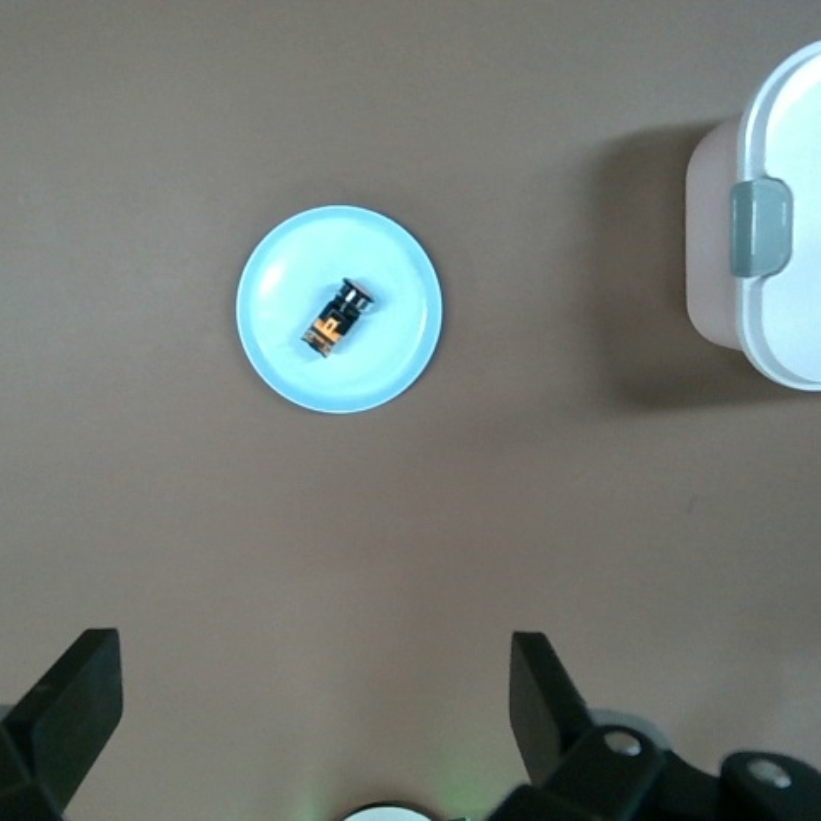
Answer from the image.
The width across the blue plate seen at (293, 274) works out to 0.19 m.
